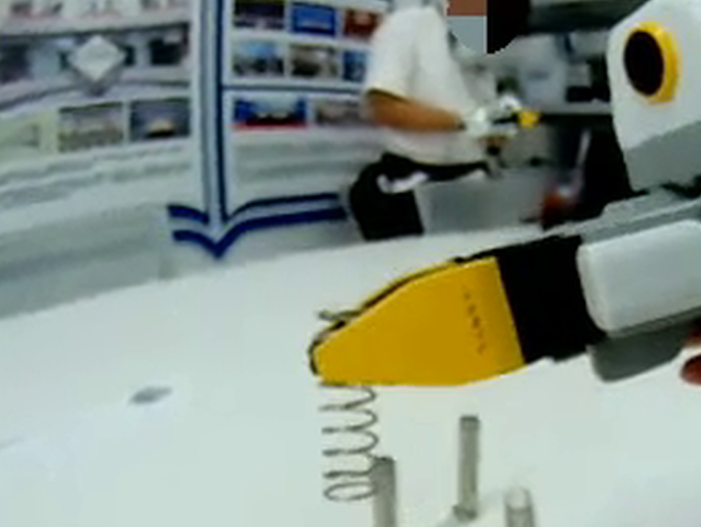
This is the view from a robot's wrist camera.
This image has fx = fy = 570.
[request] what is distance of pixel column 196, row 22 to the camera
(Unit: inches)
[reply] About 86.2 inches.
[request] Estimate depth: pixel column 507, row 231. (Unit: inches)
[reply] Close to 66.7 inches.
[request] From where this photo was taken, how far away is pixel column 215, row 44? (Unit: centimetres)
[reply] The camera is 226.1 centimetres from pixel column 215, row 44.
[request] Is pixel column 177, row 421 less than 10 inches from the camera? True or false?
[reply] false
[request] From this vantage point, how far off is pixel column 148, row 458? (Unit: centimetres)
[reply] Roughly 36.7 centimetres from the viewpoint.
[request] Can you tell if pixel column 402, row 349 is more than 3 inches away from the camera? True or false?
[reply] true
